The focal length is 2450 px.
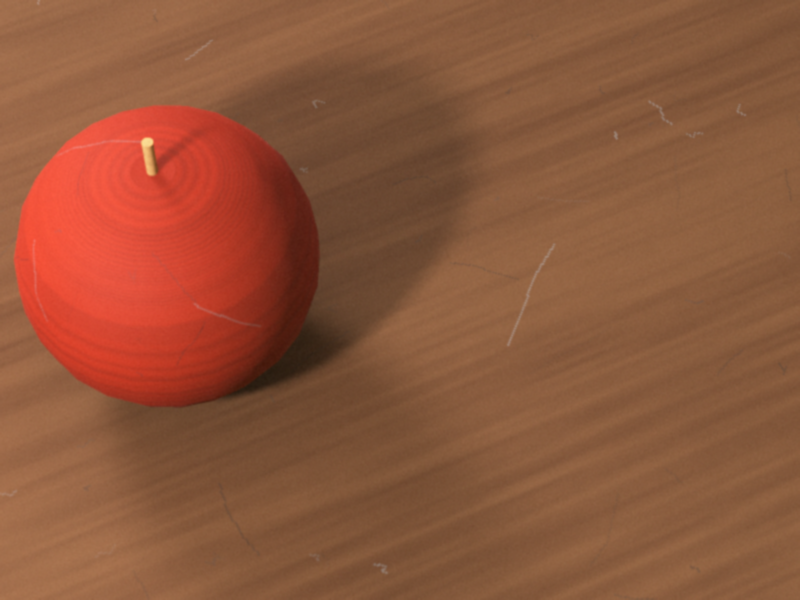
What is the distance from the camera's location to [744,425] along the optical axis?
22.42 inches

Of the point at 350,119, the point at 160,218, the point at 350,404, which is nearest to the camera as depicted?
the point at 160,218

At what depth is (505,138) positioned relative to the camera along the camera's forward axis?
620 mm

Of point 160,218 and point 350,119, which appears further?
point 350,119

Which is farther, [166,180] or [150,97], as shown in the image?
[150,97]

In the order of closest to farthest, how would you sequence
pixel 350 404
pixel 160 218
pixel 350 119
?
pixel 160 218
pixel 350 404
pixel 350 119

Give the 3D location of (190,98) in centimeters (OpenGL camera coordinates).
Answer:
(-5.4, 5.2, -63.0)

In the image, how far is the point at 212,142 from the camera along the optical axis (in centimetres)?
54.3

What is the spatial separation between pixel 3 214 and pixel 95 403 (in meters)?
0.06

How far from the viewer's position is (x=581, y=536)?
0.55m

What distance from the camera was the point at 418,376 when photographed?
1.902ft

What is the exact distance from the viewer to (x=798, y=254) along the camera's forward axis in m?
0.60

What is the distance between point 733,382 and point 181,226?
0.14 m

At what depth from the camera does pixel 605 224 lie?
0.60 m

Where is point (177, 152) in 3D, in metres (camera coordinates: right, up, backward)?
(-0.049, 0.032, -0.539)

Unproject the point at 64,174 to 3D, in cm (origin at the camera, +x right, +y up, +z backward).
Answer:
(-7.4, 2.8, -54.2)

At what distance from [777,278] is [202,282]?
5.83 inches

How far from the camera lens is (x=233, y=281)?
533 mm

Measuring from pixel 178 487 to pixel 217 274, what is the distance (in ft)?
0.20

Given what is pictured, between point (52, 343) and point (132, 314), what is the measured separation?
2.7 cm

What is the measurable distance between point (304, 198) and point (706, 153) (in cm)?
11.6

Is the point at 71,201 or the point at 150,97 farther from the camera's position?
the point at 150,97

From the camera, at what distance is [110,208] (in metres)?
0.53
